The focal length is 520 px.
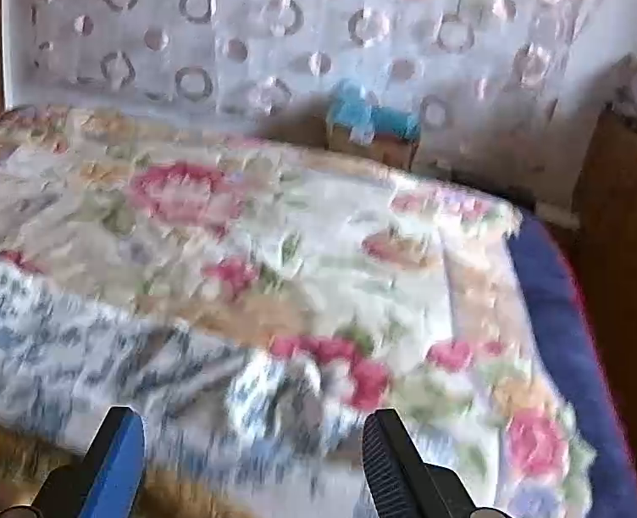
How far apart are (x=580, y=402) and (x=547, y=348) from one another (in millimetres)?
124

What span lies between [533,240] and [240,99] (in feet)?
3.764

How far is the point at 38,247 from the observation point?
767mm

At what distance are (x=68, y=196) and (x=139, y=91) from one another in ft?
3.459

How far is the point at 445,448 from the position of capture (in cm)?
61.3

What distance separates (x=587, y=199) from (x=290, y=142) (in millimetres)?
1120

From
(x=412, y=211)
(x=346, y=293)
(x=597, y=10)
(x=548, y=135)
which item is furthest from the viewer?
(x=548, y=135)

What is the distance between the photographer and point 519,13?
1.582m

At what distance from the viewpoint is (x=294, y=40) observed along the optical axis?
67.25 inches

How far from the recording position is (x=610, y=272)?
1528mm

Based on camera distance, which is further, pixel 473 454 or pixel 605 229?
pixel 605 229

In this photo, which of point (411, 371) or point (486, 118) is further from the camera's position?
point (486, 118)

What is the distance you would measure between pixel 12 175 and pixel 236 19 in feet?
3.436

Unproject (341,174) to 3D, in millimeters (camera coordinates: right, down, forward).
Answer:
(57, -201, 1240)

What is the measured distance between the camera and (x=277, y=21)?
5.502 feet

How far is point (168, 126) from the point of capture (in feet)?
4.220

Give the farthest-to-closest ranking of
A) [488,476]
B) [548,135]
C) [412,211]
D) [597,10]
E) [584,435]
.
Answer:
[548,135] > [597,10] > [412,211] > [584,435] > [488,476]

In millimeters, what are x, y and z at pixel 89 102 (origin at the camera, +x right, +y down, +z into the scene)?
(-874, -626, 1848)

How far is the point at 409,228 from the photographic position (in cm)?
107.8

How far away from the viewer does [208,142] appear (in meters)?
1.255

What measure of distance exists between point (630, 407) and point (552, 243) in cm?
53.3

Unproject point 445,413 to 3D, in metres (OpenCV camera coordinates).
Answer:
(0.171, 0.200, 0.663)

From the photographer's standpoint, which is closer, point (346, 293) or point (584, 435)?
point (584, 435)
